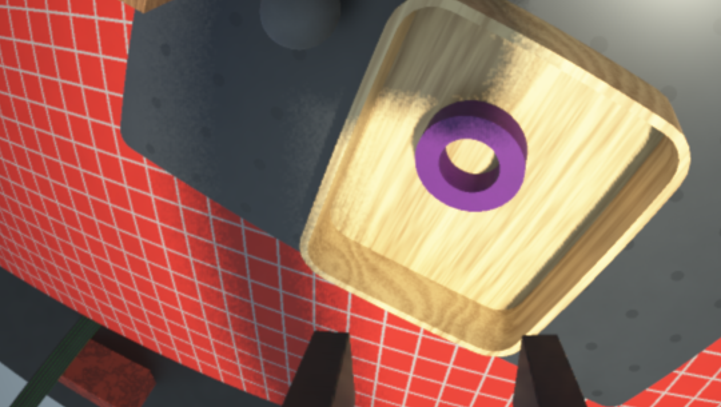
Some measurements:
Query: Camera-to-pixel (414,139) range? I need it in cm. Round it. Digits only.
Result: 28
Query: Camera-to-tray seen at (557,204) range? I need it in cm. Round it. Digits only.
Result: 27
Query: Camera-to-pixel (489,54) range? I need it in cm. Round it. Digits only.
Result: 24
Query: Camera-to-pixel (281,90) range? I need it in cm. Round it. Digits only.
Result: 29
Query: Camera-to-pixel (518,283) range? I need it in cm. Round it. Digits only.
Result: 32
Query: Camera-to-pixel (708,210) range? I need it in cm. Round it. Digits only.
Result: 24
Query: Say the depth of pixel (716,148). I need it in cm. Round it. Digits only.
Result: 22
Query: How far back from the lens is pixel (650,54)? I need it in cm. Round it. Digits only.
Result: 21
